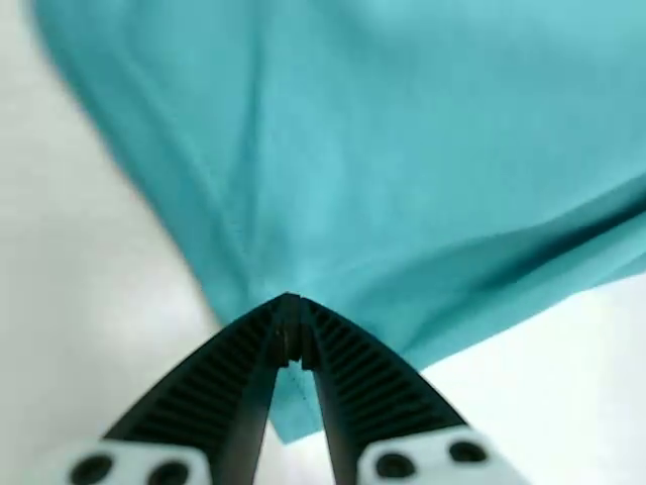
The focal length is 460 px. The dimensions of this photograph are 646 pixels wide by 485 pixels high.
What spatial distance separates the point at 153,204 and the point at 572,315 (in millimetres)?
145

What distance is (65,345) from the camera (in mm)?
169

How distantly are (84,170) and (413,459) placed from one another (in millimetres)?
123

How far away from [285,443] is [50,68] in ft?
0.497

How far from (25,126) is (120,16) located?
0.045 metres

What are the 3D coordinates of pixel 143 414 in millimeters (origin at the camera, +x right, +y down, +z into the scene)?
(-31, 33, 85)

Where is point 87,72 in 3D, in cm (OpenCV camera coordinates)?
(-6.1, -4.5, 12.6)

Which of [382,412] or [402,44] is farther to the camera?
[402,44]

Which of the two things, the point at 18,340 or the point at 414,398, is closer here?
the point at 414,398

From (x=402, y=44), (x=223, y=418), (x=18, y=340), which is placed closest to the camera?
(x=223, y=418)

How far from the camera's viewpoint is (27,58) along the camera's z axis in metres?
0.127

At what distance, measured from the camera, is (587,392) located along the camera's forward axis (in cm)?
17.5

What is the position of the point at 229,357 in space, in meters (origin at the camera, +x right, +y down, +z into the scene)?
(-0.018, 0.026, 0.101)

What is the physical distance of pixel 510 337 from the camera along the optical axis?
164 mm

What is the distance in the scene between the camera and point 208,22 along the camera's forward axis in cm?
11.8

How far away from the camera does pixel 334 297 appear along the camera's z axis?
14.6cm

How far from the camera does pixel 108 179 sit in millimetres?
143

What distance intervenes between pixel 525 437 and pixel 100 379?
0.167 m

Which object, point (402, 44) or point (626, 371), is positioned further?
point (626, 371)

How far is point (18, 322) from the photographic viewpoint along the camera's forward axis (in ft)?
0.541

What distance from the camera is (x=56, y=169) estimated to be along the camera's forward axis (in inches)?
5.58

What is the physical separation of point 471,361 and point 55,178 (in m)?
0.154

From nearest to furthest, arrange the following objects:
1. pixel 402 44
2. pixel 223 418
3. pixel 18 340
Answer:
pixel 223 418, pixel 402 44, pixel 18 340
